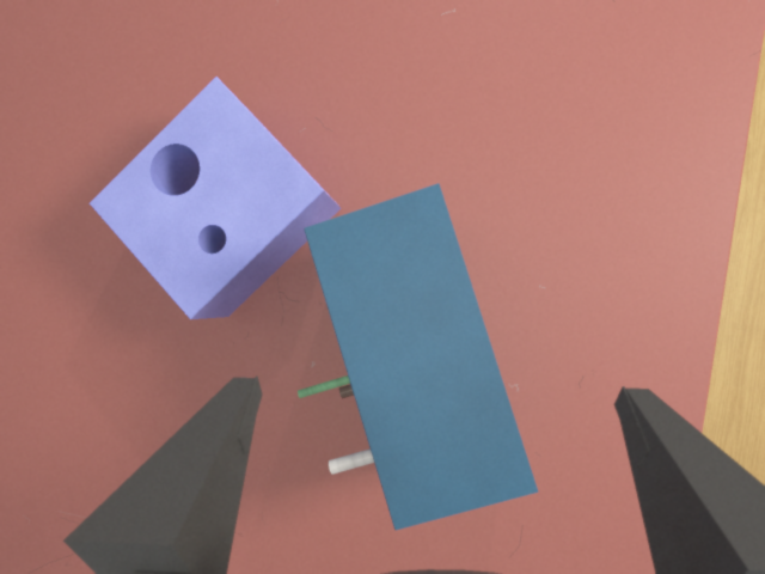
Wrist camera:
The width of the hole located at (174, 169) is 0.03 m.
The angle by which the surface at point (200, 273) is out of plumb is 90°.
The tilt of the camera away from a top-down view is 6°.
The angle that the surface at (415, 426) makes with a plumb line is 90°.
